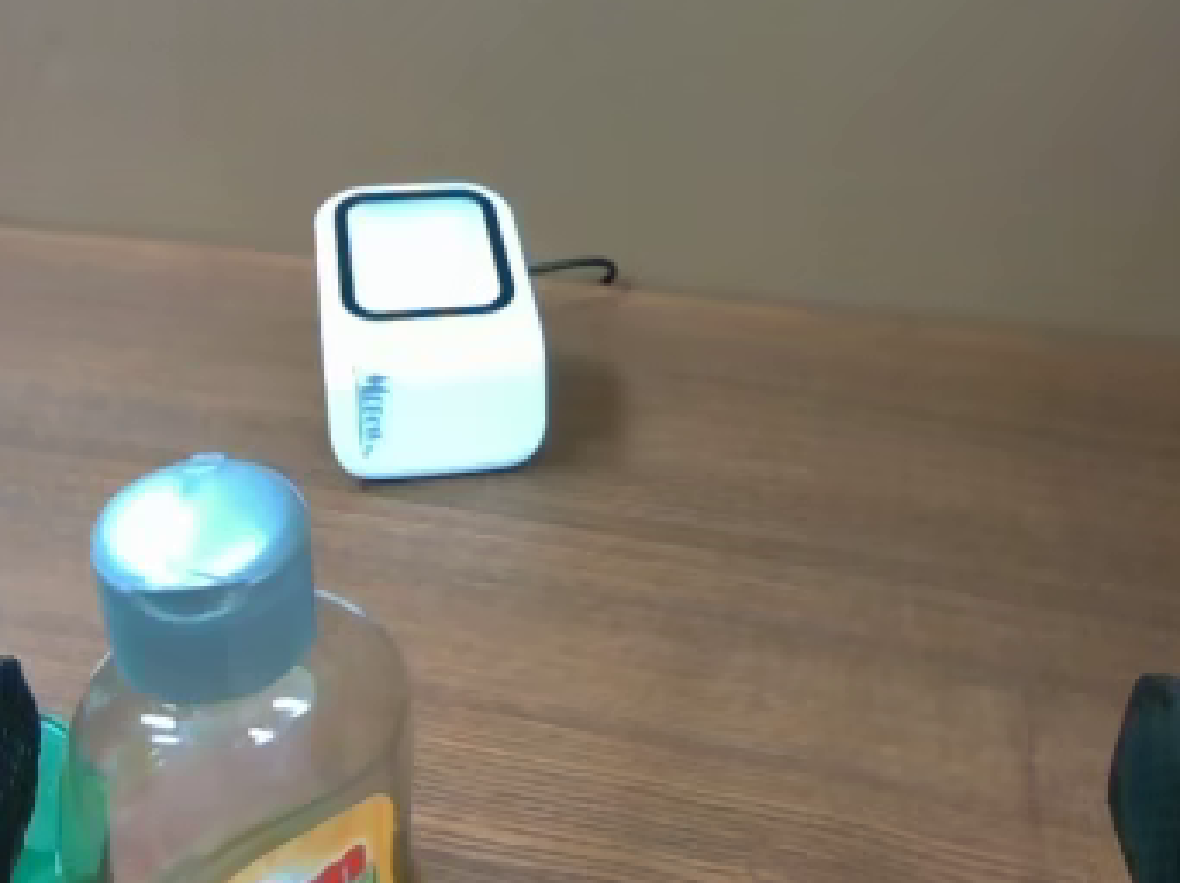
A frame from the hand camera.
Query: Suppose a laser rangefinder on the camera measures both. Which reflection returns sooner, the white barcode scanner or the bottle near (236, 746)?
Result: The bottle.
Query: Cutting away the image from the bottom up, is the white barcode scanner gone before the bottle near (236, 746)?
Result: No.
